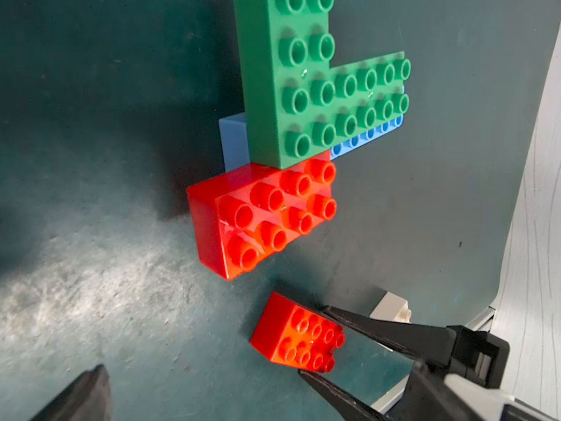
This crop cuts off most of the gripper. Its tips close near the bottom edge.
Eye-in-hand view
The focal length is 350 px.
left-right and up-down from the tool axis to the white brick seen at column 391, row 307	Right 11.2cm, down 12.3cm.
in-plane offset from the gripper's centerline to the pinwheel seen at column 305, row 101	Right 1.7cm, up 6.0cm.
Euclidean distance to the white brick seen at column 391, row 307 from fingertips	23.4cm.
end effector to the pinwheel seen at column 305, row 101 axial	6.8cm.
